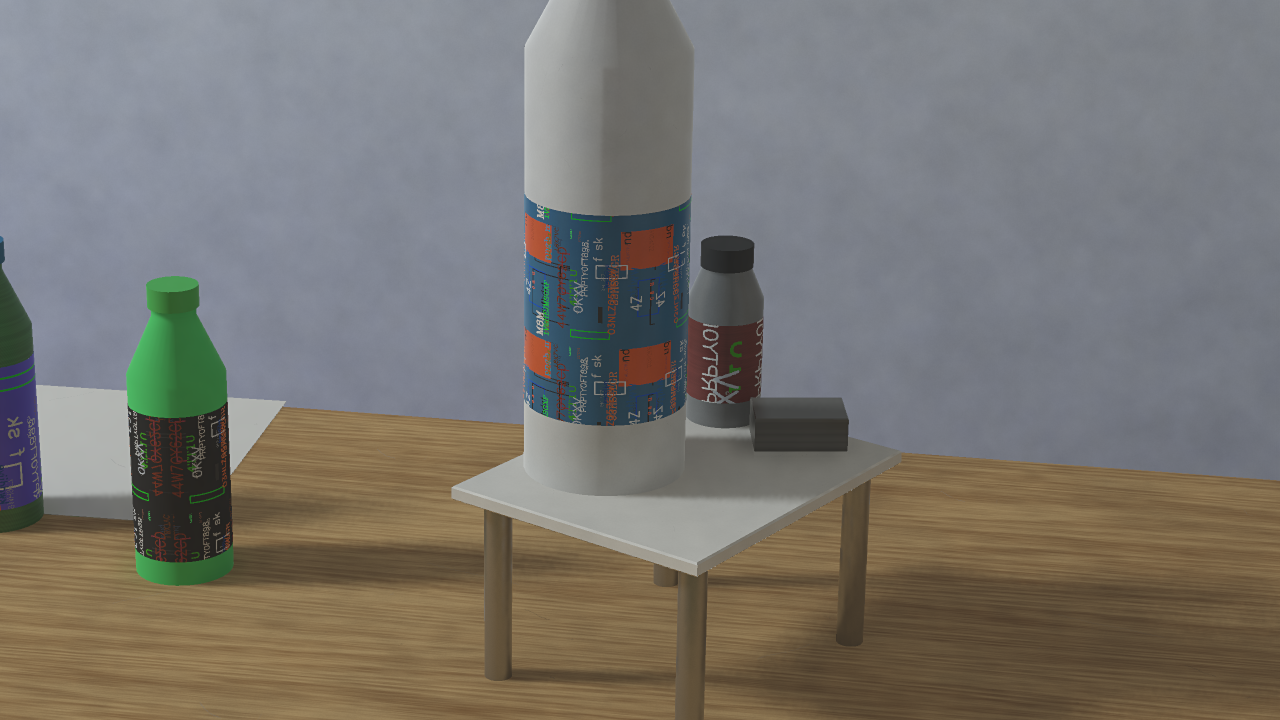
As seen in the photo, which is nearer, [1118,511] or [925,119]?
[1118,511]

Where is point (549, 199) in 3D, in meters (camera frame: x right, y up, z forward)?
(-0.047, 0.083, 1.356)

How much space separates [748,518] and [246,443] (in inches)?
20.09

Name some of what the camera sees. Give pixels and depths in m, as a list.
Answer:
- bottle (724, 334): 1.477 m

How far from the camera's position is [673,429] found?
4.620 ft

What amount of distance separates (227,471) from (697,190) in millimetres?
632

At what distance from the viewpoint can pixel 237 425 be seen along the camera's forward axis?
1801 mm

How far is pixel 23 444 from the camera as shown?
161.5 cm

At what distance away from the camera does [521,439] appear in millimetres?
1787

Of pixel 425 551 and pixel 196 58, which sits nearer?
pixel 425 551

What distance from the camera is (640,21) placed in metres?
1.328

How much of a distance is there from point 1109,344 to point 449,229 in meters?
0.533

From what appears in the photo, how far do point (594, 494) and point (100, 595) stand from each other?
331mm

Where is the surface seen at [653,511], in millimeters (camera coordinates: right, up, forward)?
(7, -79, 1381)

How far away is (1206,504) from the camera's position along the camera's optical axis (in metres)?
1.700

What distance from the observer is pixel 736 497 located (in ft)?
4.595

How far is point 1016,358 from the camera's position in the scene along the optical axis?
2.086m

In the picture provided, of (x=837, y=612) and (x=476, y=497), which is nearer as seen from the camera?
(x=476, y=497)
